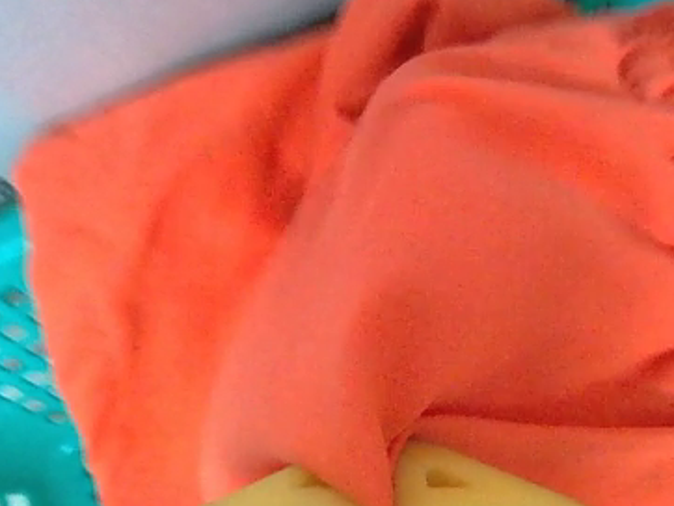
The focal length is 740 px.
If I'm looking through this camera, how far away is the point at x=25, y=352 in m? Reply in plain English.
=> The point at x=25, y=352 sits about 0.251 metres away.
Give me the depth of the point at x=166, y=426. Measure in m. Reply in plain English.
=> Depth: 0.238 metres.
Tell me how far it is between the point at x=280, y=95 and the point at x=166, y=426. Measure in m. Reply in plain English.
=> That's roughly 0.110 metres.
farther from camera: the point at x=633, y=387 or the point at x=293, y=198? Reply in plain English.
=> The point at x=293, y=198 is further.
